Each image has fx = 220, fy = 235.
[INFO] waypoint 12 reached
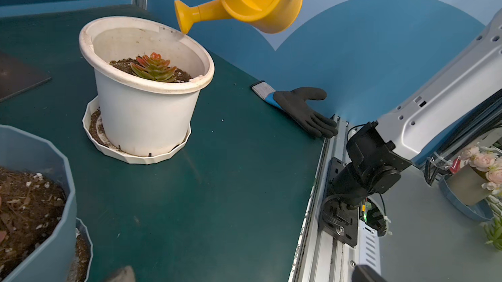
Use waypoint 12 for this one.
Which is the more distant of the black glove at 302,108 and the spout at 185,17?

the black glove

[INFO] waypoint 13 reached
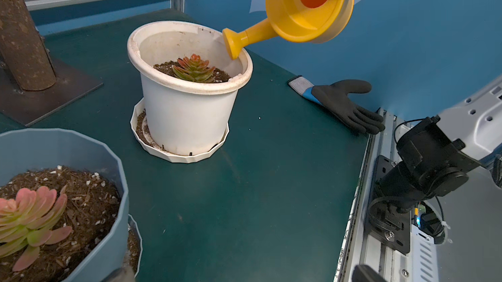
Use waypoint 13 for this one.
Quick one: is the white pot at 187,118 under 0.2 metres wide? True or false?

true

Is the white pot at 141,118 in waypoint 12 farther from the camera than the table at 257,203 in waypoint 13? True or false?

false

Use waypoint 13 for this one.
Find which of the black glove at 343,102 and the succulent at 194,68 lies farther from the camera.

the black glove

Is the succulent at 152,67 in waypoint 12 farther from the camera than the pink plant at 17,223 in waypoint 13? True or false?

true

